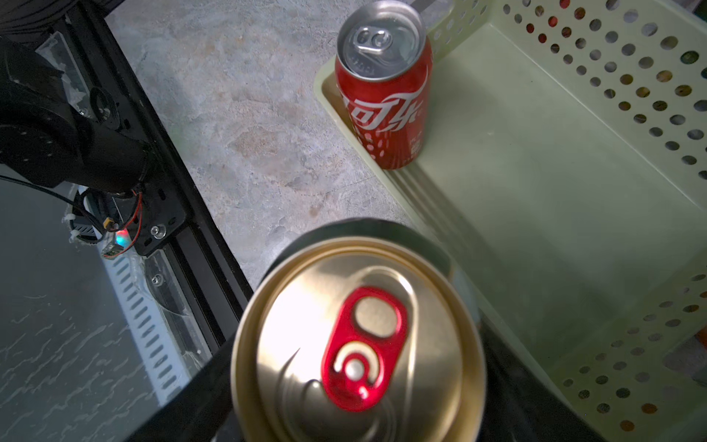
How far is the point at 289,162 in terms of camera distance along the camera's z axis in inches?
11.13

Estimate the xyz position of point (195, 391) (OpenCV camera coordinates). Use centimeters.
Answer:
(-4.4, 4.3, 6.6)

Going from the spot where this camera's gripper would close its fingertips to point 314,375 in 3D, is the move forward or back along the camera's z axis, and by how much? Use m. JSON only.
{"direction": "back", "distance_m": 0.031}

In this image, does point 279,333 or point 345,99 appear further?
point 345,99

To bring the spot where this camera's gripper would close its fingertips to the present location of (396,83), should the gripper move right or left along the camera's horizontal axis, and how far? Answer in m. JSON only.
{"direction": "right", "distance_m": 0.023}

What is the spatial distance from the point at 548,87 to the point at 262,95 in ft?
1.039

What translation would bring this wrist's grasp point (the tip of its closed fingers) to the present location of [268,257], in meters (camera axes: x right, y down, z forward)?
(-0.094, -0.012, 0.165)

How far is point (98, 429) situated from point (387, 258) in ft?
1.197

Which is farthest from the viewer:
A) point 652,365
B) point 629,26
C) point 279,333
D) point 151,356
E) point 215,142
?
point 215,142

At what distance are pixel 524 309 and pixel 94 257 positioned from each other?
17.93 inches

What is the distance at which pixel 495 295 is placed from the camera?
8.44 inches

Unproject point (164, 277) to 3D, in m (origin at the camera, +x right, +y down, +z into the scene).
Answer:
(-0.216, 0.062, 0.275)

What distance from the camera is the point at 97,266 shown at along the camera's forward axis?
287mm

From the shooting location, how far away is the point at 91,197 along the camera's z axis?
284 mm

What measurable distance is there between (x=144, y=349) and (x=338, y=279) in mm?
309

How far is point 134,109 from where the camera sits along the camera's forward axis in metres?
0.328

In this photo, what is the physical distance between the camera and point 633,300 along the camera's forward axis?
19.7 centimetres

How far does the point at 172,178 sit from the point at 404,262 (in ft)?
1.102

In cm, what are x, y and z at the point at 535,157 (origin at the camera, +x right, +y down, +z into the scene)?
(16.9, -5.4, 23.7)

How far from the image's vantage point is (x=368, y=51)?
16.3 cm

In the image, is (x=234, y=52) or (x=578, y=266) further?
(x=234, y=52)

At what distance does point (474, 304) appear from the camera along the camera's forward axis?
2.63 inches

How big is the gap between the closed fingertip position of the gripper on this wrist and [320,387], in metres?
0.035

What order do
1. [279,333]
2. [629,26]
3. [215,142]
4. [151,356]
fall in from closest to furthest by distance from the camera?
[279,333] < [629,26] < [151,356] < [215,142]

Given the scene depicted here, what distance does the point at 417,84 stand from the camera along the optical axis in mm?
163

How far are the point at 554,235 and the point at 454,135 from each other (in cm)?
12.5
